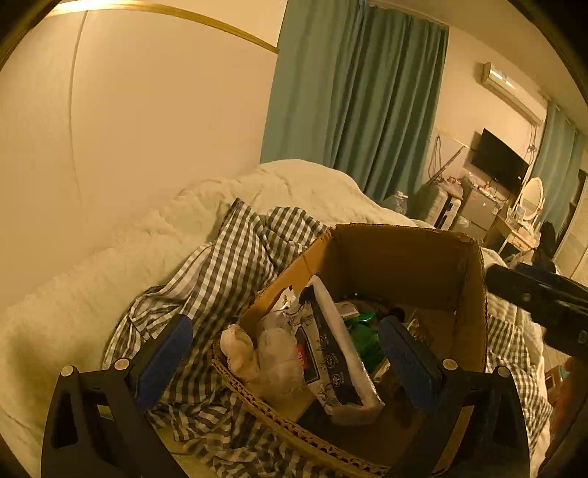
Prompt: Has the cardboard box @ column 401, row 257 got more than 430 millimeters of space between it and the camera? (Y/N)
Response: N

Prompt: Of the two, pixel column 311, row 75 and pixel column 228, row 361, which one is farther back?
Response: I think pixel column 311, row 75.

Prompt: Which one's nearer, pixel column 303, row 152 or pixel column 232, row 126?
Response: That's pixel column 232, row 126.

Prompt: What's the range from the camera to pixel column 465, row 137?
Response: Roughly 1487 millimeters.

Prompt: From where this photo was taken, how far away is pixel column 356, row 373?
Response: Estimated at 131 millimeters.

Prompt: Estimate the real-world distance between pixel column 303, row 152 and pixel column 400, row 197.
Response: Close to 918 millimeters.

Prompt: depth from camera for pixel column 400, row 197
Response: 1685 millimeters.

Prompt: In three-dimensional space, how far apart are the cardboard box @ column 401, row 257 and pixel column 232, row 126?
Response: About 622 millimeters apart.

